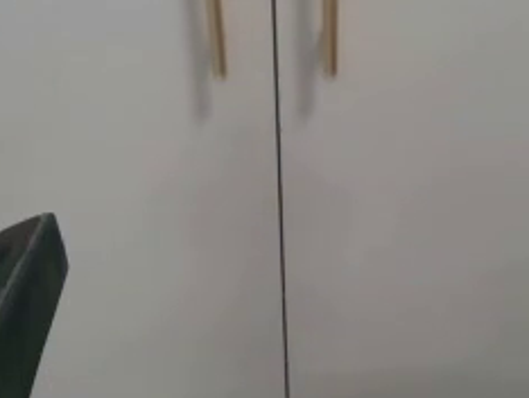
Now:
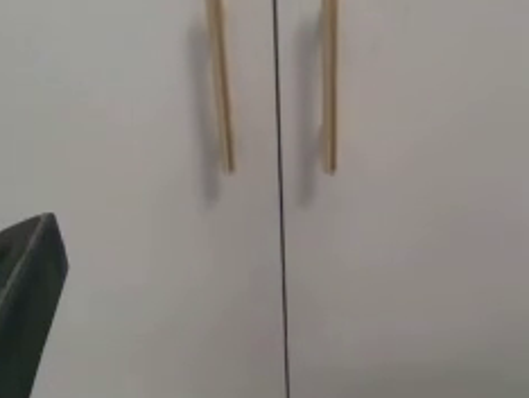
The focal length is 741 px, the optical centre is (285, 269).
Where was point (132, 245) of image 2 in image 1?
[117, 167]
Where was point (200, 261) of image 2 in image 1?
[190, 186]
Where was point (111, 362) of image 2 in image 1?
[97, 303]
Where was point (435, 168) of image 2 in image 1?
[444, 77]
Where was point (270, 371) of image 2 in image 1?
[267, 314]
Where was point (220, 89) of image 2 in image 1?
out of view
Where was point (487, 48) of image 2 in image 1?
out of view
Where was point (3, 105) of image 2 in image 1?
out of view
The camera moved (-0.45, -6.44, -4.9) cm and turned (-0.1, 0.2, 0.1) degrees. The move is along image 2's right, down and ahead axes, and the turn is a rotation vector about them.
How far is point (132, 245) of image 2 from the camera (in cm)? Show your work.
Same point in image 1: (117, 167)
Lens distortion: small
Without the rotation = (117, 167) rotated by (0.1, -0.2, -0.1) degrees = (114, 166)
Parallax in y = 166 - 245 = -79 px
Pixels from centre = 166 - 269 = -103 px
Depth = (focal length * move down - pixels from centre * move ahead) / parallax = (741 * (-6.44) - (-103) * (-4.9)) / (-79) = (-4772.04 - 504.7) / (-79) = -5276.74 / (-79) = 66.8 cm
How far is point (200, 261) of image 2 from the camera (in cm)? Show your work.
Same point in image 1: (190, 186)
Lens distortion: small
Without the rotation = (190, 186) rotated by (0.1, -0.2, -0.1) degrees = (187, 185)
Parallax in y = 185 - 261 = -76 px
Pixels from centre = 185 - 269 = -84 px
Depth = (focal length * move down - pixels from centre * move ahead) / parallax = (741 * (-6.44) - (-84) * (-4.9)) / (-76) = (-4772.04 - 411.6) / (-76) = -5183.64 / (-76) = 68.2 cm
